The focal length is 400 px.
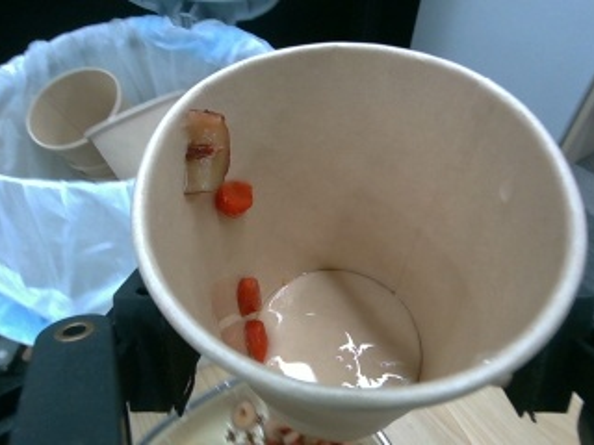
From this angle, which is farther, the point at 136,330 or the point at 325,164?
the point at 325,164

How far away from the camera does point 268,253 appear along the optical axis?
0.150 m

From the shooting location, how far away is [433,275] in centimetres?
13.3

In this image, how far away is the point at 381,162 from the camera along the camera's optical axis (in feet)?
0.393

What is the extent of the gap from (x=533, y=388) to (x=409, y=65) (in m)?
0.070

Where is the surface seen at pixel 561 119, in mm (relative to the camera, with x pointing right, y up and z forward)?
(902, 352, 1360)

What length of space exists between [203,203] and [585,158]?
184.2 centimetres

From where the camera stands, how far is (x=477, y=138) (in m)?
0.088

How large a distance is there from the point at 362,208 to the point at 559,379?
0.083 m

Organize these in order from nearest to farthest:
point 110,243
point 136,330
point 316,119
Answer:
point 136,330
point 316,119
point 110,243

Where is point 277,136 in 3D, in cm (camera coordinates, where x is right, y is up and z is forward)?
(-0.5, 2.3, 10.7)

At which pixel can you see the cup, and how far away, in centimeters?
(357, 230), 15.8 centimeters

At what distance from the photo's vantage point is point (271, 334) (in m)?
0.154

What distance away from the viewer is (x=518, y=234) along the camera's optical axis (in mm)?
80

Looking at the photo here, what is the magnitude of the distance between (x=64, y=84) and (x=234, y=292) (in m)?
0.247

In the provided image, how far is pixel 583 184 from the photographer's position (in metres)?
1.430

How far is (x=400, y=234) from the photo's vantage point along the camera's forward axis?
0.143 meters

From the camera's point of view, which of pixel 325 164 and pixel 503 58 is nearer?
pixel 325 164
